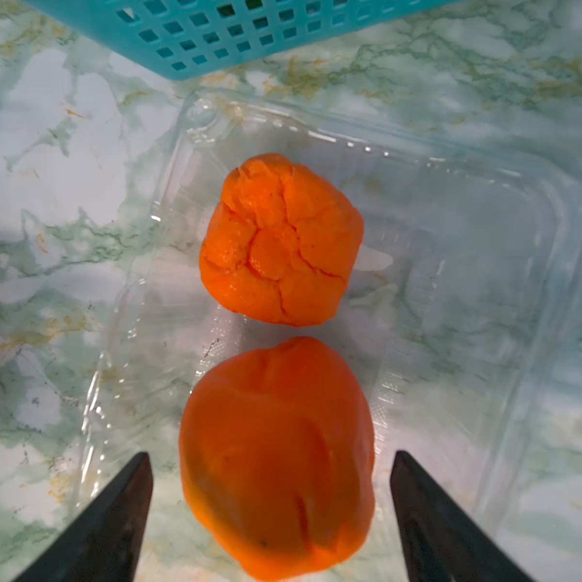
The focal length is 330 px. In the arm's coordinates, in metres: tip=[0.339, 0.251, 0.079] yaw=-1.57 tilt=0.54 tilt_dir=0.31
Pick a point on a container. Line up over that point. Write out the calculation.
Container: pixel (443, 326)
Spot straight below the gripper: (265, 463)
Gap right in the picture ≈ 0.072 m
Gap up in the picture ≈ 0.036 m
Picture right, in the arm's axes = (cos(yaw), sin(yaw)) = (cos(-1.57), sin(-1.57)) = (0.001, -1.000)
Picture up, in the arm's axes = (-sin(yaw), cos(yaw)) = (1.000, 0.001)
Move = gap right × picture right + gap up × picture up = 0.072 × (0.001, -1.000) + 0.036 × (1.000, 0.001) = (0.036, -0.072) m
Goal = tip + move = (0.339, 0.251) + (0.036, -0.072) = (0.375, 0.179) m
Distance to move = √(0.036² + (-0.072)²) = 0.080 m
Lined up before moving (within 0.02 m)? 0.080 ≥ 0.02, so no
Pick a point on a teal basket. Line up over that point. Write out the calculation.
Teal basket: pixel (184, 39)
Spot straight below the gripper: (265, 463)
Gap right in the picture ≈ -0.040 m
Gap up in the picture ≈ 0.148 m
Picture right, in the arm's axes = (cos(yaw), sin(yaw)) = (cos(-1.57), sin(-1.57)) = (0.001, -1.000)
Picture up, in the arm's axes = (-sin(yaw), cos(yaw)) = (1.000, 0.001)
Move = gap right × picture right + gap up × picture up = -0.040 × (0.001, -1.000) + 0.148 × (1.000, 0.001) = (0.148, 0.040) m
Goal = tip + move = (0.339, 0.251) + (0.148, 0.040) = (0.487, 0.291) m
Distance to move = √(0.148² + 0.040²) = 0.153 m
Lined up before moving (within 0.02 m)? 0.153 ≥ 0.02, so no
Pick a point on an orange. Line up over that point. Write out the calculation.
Orange: pixel (284, 233)
Spot straight below the gripper: (265, 463)
Gap right in the picture ≈ 0.004 m
Gap up in the picture ≈ 0.069 m
Picture right, in the arm's axes = (cos(yaw), sin(yaw)) = (cos(-1.57), sin(-1.57)) = (0.001, -1.000)
Picture up, in the arm's axes = (-sin(yaw), cos(yaw)) = (1.000, 0.001)
Move = gap right × picture right + gap up × picture up = 0.004 × (0.001, -1.000) + 0.069 × (1.000, 0.001) = (0.069, -0.004) m
Goal = tip + move = (0.339, 0.251) + (0.069, -0.004) = (0.408, 0.247) m
Distance to move = √(0.069² + (-0.004)²) = 0.069 m
Lined up before moving (within 0.02 m)? 0.069 ≥ 0.02, so no
